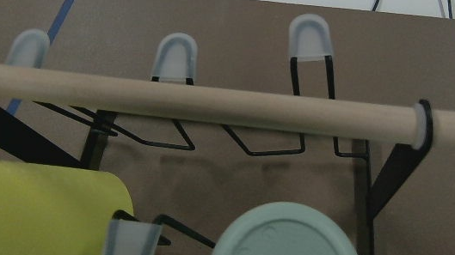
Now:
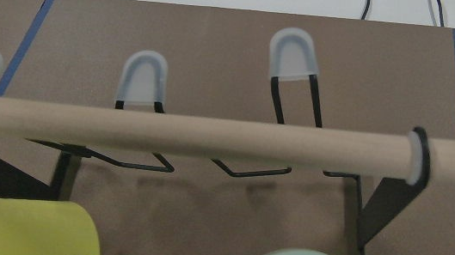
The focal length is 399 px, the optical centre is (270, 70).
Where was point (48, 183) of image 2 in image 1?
[78, 159]
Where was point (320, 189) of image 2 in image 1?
[331, 169]
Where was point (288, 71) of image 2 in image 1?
[306, 52]
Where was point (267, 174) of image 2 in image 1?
[281, 154]
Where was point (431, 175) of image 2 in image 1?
[434, 141]
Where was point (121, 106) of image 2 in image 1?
[157, 81]
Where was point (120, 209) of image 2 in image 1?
[144, 185]
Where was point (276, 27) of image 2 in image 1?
[290, 17]
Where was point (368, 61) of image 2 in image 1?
[378, 50]
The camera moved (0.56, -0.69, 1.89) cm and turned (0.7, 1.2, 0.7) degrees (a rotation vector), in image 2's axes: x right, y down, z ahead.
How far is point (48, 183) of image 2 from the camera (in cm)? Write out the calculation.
Match in image 1: (78, 159)
Lens distortion: small
Without the rotation = (78, 159) rotated by (-0.7, -1.2, -0.7) degrees = (68, 168)
Shift in x = 68 - 48 = 20 px
Pixels from centre = 68 - 270 = -202 px
Depth = (focal length * move right - pixels from centre * move ahead) / shift = (399 * 0.56 - (-202) * 1.89) / 20 = (223.44 - (-381.78)) / 20 = 605.22 / 20 = 30.3 cm
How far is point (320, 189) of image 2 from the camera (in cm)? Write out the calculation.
Match in image 1: (331, 169)
Lens distortion: small
Without the rotation = (331, 169) rotated by (-0.7, -1.2, -0.7) degrees = (324, 173)
Shift in y = 173 - 189 = -16 px
Pixels from centre = 173 - 70 = 103 px
Depth = (focal length * move down - pixels from centre * move ahead) / shift = (399 * (-0.69) - 103 * 1.89) / (-16) = (-275.31 - 194.67) / (-16) = -469.98 / (-16) = 29.4 cm
